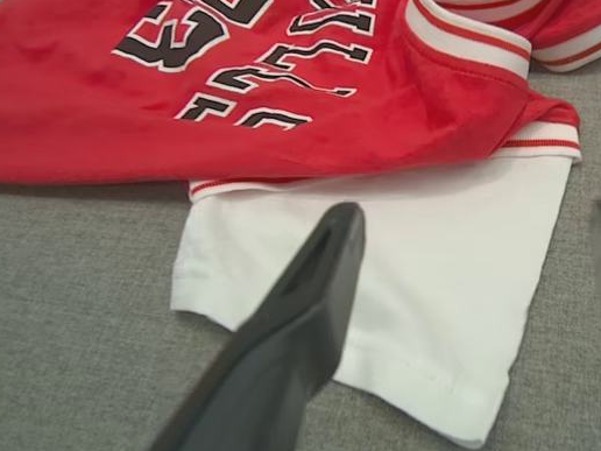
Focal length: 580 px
Of the point at (x=586, y=297) and the point at (x=46, y=85), which sits deeper in the scene?
the point at (x=46, y=85)
Is the point at (x=34, y=284) nearer than 40 centimeters to the camera or not? (yes/no)
yes
Depth to the point at (x=267, y=249), please.
22.4 centimeters
What's the camera depth reading for the point at (x=260, y=211)?
23.4 centimeters
How far off is the point at (x=103, y=432) from whoever took this picture?
21.4 centimeters
Estimate depth: the point at (x=451, y=35).
21.2 centimeters
Please compute the straight-line distance between the point at (x=260, y=211) and the point at (x=451, y=35).
10.1 centimeters
how far is it the point at (x=34, y=284) to the point at (x=586, y=297)
21.1 centimeters
